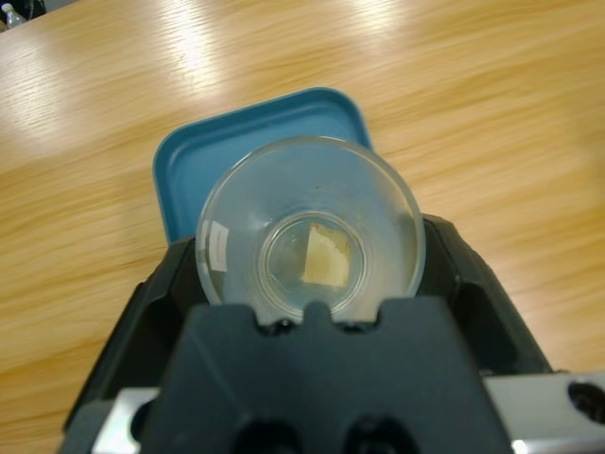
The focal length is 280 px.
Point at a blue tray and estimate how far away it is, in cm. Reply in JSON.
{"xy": [194, 156], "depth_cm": 23.7}
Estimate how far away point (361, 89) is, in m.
0.23
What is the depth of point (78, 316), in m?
0.23
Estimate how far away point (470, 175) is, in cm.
22.1
